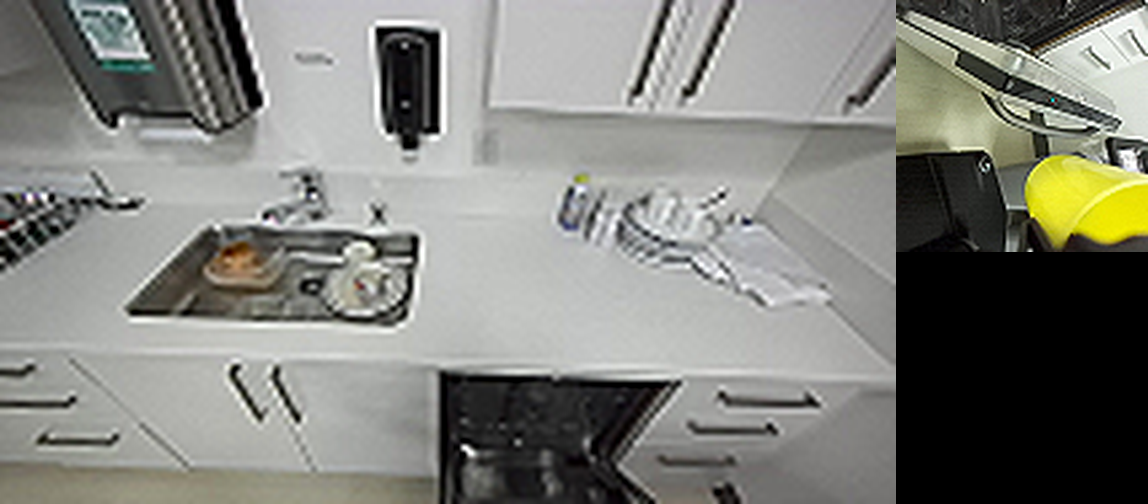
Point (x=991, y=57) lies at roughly 43.4 cm from the camera.
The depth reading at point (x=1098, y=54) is 117.1 cm.
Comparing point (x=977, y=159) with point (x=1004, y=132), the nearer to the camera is point (x=977, y=159).
